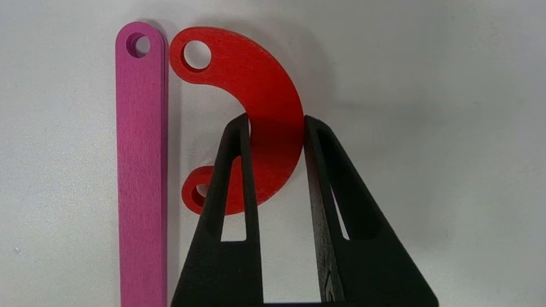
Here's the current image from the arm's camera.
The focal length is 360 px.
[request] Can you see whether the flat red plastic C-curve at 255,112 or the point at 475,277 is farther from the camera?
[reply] the point at 475,277
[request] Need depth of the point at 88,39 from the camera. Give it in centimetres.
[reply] about 13.6 cm
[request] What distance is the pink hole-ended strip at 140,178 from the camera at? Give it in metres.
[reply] about 0.136 m
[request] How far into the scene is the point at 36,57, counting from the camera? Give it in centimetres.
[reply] about 13.8 cm
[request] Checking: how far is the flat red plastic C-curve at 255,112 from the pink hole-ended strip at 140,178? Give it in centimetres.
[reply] about 5.4 cm
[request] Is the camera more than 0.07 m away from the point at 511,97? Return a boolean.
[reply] true
